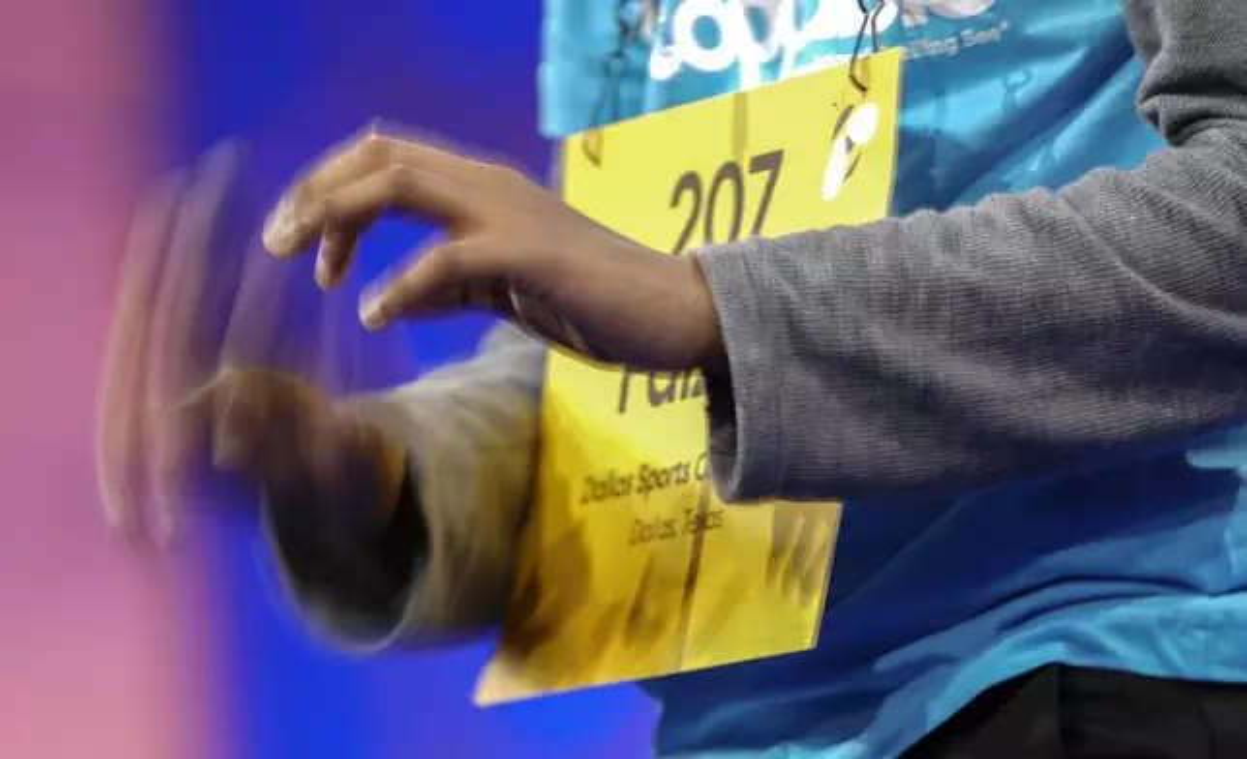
Measured along its longest side, the yellow placard is about 26.5 cm.
